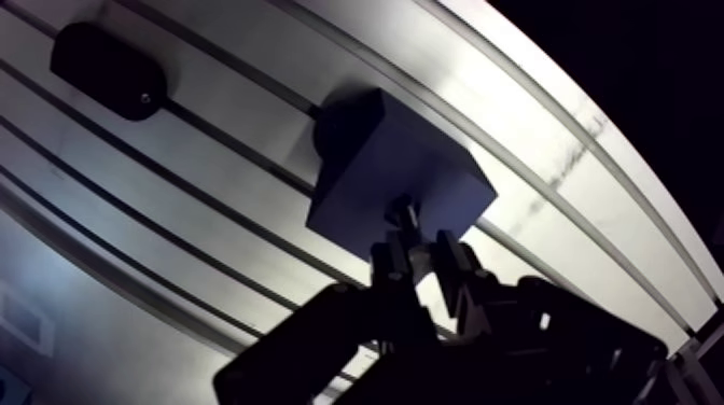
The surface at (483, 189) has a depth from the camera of 0.21 metres.
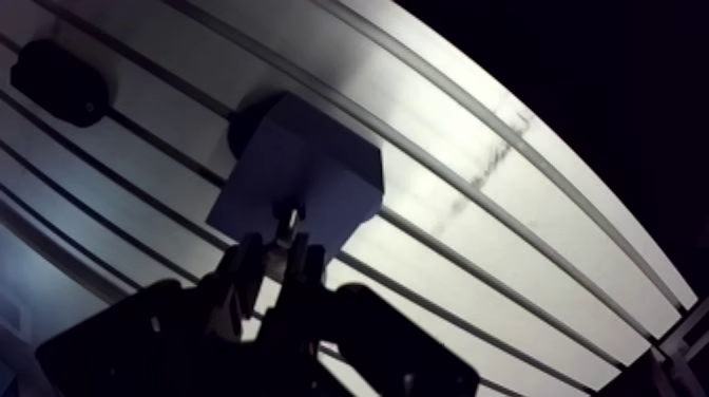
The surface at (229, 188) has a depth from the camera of 0.21 metres.
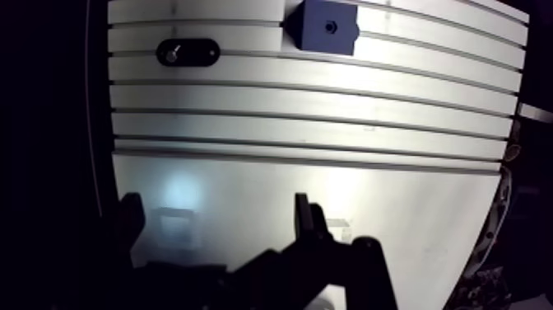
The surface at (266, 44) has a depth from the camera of 0.47 metres.
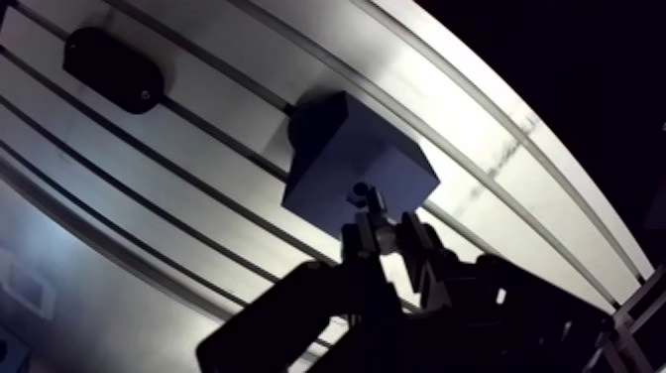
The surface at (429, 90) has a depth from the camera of 0.28 metres.
